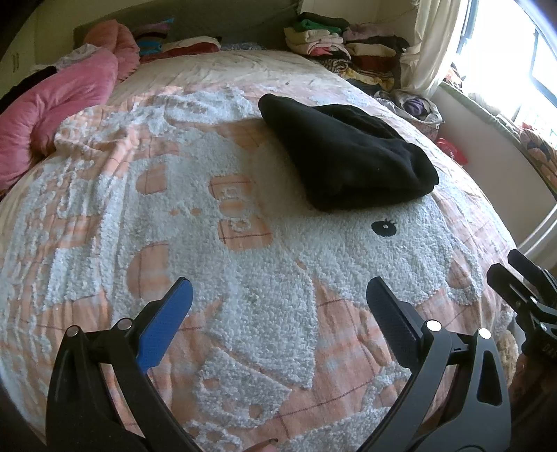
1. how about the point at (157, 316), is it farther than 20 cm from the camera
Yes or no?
no
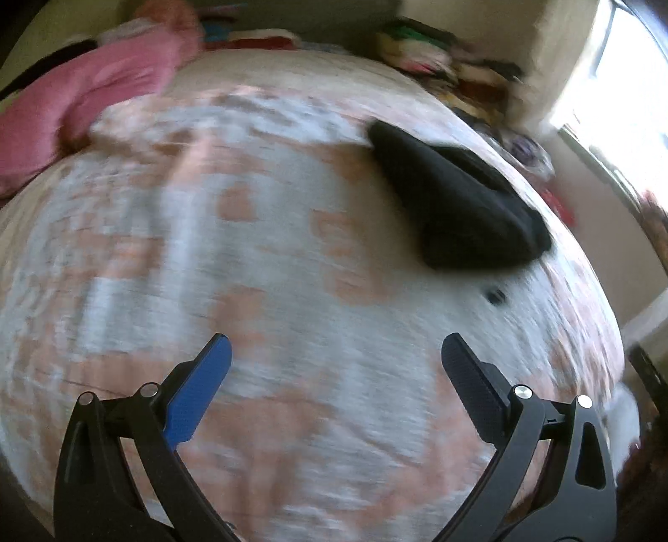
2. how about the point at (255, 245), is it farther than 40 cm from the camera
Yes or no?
no
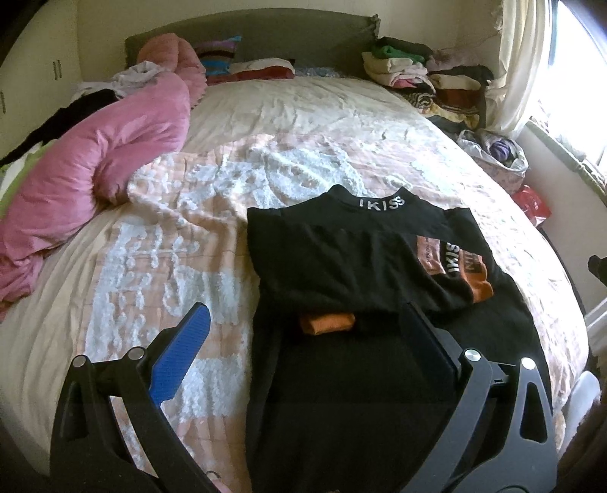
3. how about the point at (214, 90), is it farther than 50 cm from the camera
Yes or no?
yes
